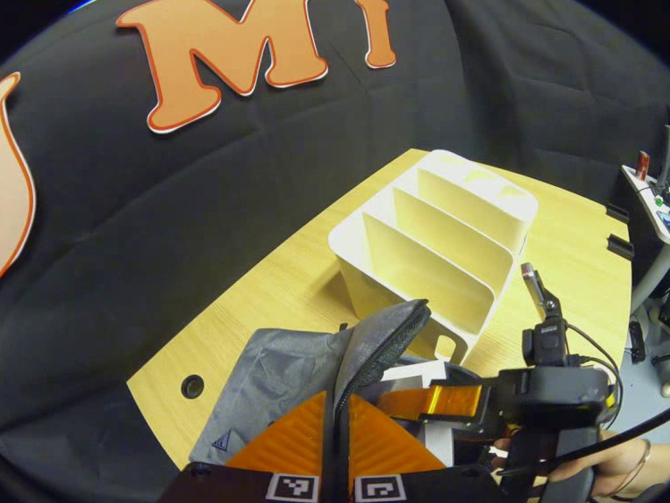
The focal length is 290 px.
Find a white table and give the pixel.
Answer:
(664, 214)

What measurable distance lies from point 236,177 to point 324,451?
506 millimetres

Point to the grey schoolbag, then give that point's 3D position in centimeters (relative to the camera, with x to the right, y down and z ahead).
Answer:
(288, 375), at (-7.3, 21.8, 40.2)

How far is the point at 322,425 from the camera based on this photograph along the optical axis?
0.317ft

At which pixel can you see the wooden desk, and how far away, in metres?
[261, 303], 0.571 metres

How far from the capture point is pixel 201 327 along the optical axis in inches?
21.52

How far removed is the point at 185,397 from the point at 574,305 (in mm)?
818

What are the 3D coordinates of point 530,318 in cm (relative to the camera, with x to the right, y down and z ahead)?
(37.5, 13.3, 43.8)

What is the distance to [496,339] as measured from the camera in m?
0.425

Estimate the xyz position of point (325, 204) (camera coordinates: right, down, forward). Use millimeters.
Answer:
(-26, -144, 760)

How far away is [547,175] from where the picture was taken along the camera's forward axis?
0.998 metres

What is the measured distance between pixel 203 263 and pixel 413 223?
16.30 inches

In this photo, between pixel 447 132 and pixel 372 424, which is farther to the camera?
pixel 447 132

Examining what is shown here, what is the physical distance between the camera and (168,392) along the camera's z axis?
43.6 cm

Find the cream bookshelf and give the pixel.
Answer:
[440,241]

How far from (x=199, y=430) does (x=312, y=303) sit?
0.359 m

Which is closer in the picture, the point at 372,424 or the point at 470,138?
the point at 372,424

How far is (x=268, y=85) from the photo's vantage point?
0.429 metres

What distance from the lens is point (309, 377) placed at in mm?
391

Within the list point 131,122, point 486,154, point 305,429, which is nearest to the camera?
point 305,429

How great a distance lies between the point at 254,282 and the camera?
2.030 ft
